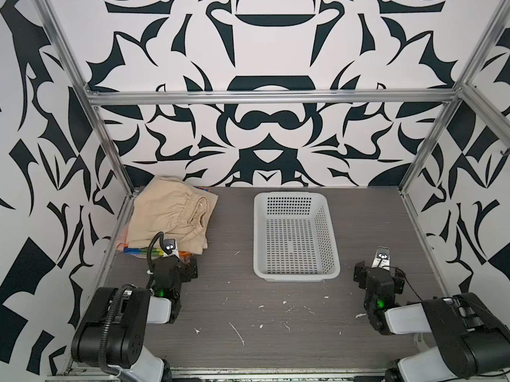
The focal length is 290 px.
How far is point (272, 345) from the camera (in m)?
0.84
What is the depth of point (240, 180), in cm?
126.5
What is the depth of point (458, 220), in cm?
96.4
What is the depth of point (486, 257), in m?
0.84
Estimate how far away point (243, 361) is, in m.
0.81
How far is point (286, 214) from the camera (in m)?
1.13
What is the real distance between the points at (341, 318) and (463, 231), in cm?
49.2
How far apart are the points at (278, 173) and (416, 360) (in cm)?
83.8
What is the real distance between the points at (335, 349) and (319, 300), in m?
0.15
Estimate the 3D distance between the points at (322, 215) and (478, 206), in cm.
46.7
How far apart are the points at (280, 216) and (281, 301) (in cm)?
34.0
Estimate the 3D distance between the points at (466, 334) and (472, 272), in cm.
54.4
